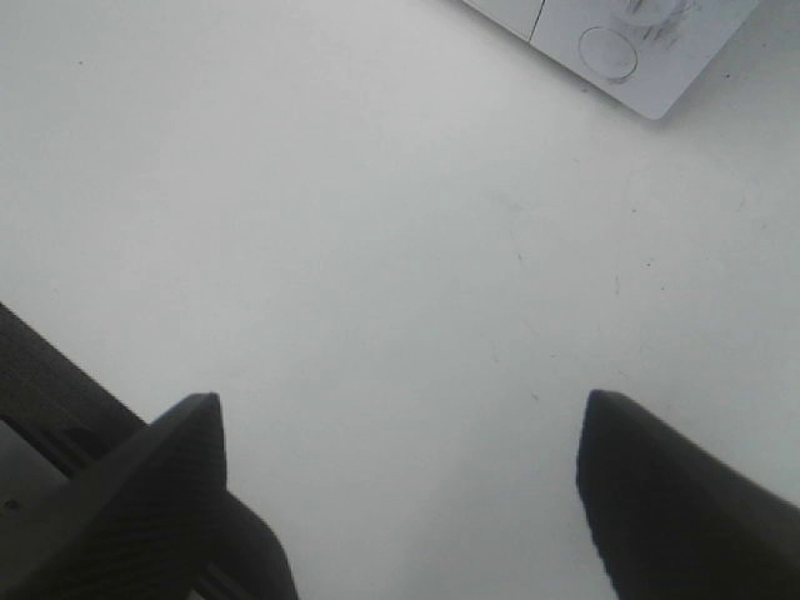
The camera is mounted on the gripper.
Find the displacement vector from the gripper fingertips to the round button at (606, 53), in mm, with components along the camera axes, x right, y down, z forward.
(118, -158, 238)
